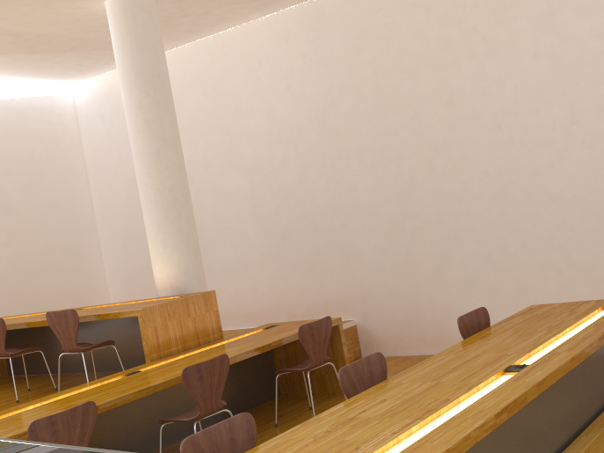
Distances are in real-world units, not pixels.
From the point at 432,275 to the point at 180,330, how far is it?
2389 millimetres

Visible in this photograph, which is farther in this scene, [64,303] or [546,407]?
[64,303]

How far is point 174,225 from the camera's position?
21.5 feet

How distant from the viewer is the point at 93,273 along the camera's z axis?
969 centimetres

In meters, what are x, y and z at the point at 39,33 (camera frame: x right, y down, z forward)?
(-2.48, -1.82, 7.36)

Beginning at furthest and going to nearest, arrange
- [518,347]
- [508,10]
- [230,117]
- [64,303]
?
[64,303]
[230,117]
[508,10]
[518,347]

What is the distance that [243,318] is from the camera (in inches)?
333

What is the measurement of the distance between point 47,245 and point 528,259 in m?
5.63

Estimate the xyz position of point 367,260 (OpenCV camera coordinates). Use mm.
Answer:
(618, 325, 7389)

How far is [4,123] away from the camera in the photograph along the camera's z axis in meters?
9.02

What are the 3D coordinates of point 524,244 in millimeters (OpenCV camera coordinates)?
(1838, 152, 6420)

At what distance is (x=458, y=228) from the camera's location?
6766 millimetres

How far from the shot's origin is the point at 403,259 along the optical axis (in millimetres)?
7140

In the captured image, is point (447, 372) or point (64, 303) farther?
point (64, 303)

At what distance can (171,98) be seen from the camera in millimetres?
6686

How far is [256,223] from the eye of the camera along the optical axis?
819cm

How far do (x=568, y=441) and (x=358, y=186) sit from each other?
14.3 ft

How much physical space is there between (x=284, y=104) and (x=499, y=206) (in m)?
2.47

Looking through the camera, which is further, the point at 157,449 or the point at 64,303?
the point at 64,303

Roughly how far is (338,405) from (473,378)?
1.91 ft

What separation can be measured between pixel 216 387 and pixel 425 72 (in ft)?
11.6

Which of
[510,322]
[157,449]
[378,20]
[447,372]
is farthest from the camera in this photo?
[378,20]

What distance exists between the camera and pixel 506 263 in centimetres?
653
